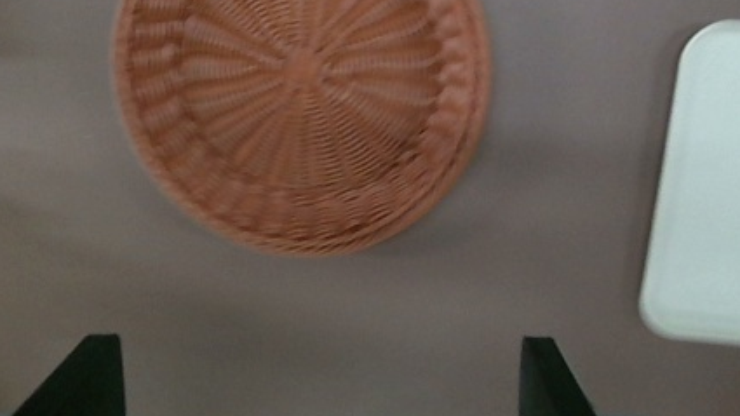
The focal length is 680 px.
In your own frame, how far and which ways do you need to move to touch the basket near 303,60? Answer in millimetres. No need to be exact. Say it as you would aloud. Forty-six millimetres left, forty-three millimetres up, four hundred three millimetres forward
